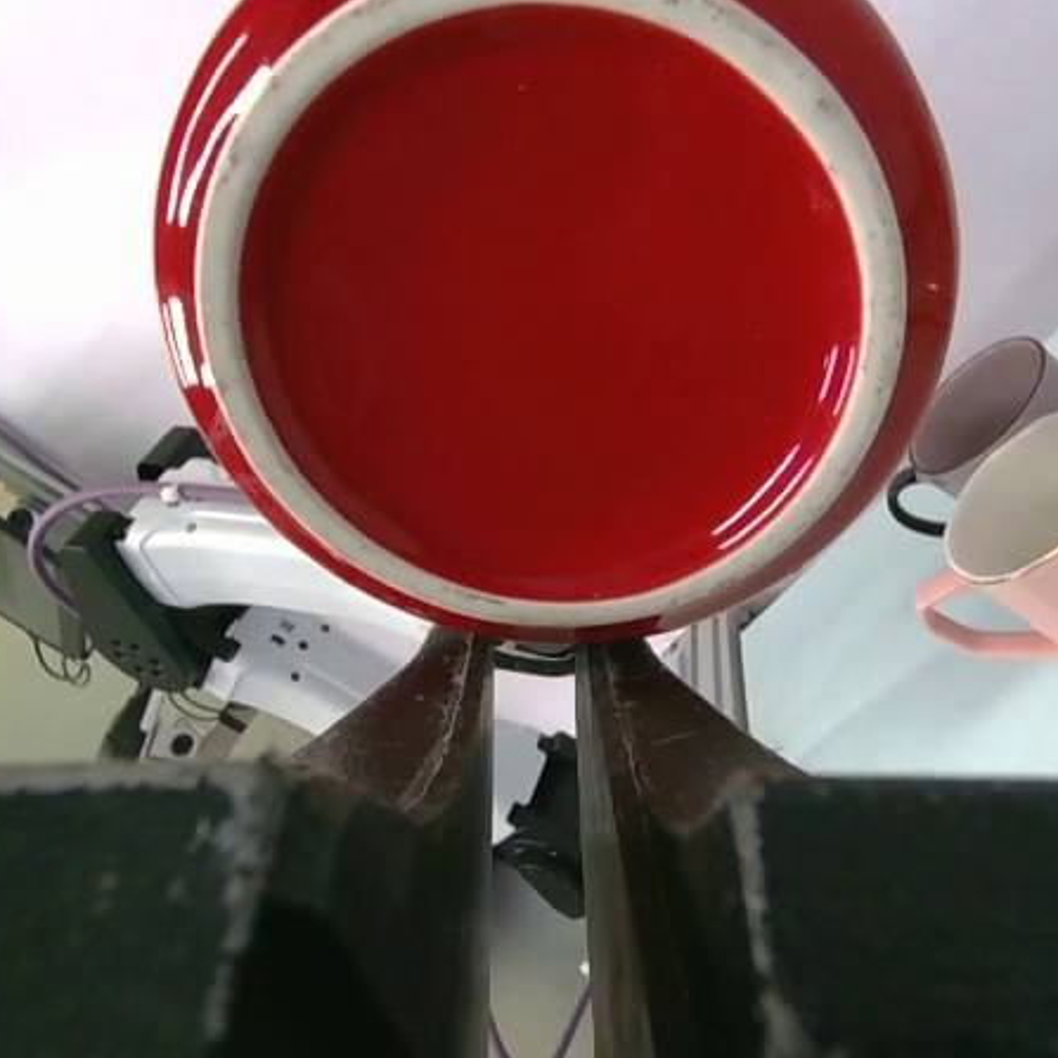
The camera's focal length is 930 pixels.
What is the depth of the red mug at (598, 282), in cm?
10.0
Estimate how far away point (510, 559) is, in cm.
11.0
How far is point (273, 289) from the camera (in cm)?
10.1
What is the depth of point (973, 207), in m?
0.652
